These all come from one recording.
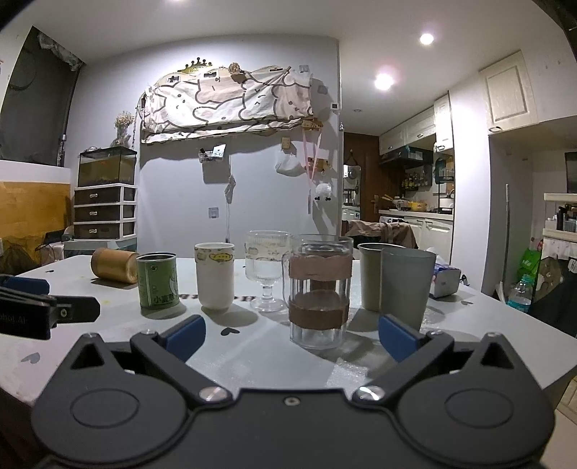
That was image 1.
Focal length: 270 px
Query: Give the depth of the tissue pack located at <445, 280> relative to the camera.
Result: 0.45 m
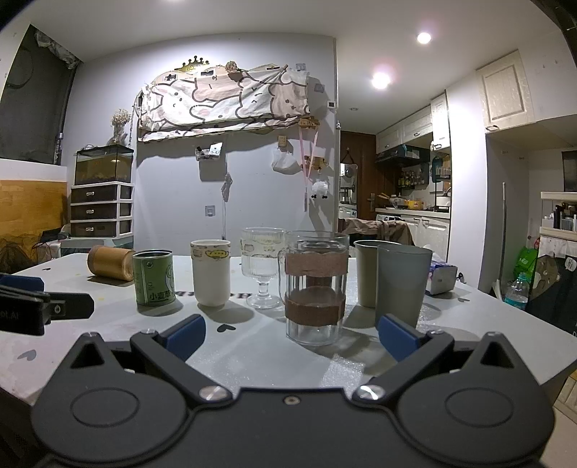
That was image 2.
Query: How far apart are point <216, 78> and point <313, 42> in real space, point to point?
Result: 0.59 m
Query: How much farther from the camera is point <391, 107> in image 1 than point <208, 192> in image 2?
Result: 0.91 m
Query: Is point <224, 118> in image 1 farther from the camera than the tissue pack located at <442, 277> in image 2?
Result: yep
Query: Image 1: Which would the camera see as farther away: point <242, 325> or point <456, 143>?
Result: point <456, 143>
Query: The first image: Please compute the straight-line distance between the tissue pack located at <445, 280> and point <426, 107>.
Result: 2.32 m
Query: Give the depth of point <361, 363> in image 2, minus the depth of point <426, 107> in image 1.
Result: -1.79 m
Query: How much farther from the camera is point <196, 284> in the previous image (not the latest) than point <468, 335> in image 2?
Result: 0.24 m
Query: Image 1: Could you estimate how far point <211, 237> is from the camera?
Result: 1.33 m
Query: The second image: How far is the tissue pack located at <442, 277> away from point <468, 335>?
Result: 0.18 m
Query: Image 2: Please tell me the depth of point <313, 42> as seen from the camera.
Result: 1.20 m
